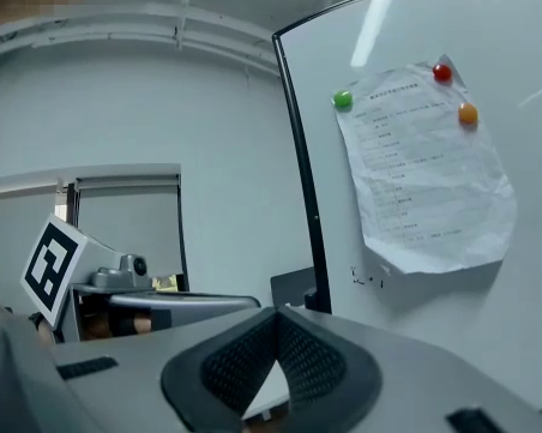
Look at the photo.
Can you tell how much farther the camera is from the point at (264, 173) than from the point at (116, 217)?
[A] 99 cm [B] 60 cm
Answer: [B]
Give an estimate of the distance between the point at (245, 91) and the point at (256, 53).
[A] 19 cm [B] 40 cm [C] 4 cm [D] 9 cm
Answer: [B]
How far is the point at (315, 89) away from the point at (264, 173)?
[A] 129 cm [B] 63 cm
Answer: [A]
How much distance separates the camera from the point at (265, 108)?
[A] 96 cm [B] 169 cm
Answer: [B]
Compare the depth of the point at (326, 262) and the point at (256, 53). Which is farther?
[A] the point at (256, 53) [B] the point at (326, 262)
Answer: [A]
